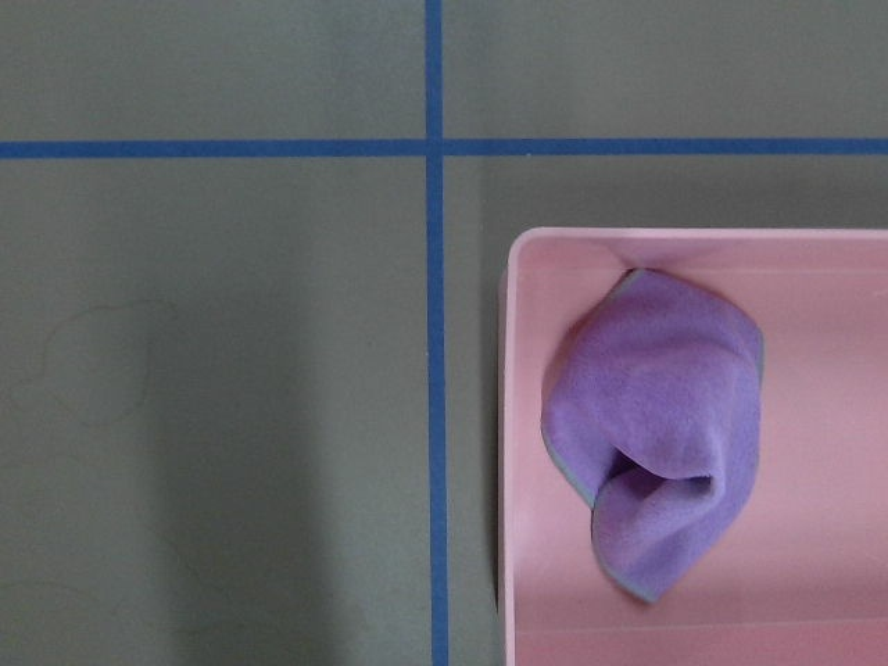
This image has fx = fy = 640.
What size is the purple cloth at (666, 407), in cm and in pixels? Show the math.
True size ≈ 16.6 cm
Edge pixels: (595, 550), (721, 298)
Size in pixels = √((721 - 595)² + (550 - 298)²) = 282 px
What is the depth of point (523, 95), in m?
0.389
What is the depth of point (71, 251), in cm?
37.7
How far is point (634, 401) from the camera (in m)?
0.327
